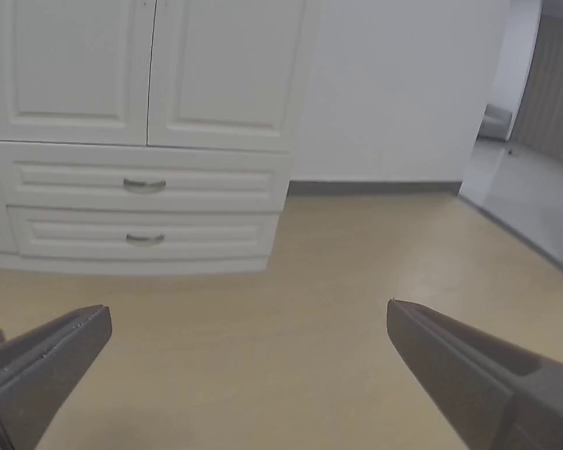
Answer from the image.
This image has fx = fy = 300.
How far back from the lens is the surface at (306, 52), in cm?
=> Around 67.3cm.
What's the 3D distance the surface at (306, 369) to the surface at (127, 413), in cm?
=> About 44.4cm, straight-line.
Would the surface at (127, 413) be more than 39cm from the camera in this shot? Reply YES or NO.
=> YES.
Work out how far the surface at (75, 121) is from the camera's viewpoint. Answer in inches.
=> 22.6in, roughly.
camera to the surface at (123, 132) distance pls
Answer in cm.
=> 63.2cm from the camera.
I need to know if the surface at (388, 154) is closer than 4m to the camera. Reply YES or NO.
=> YES.
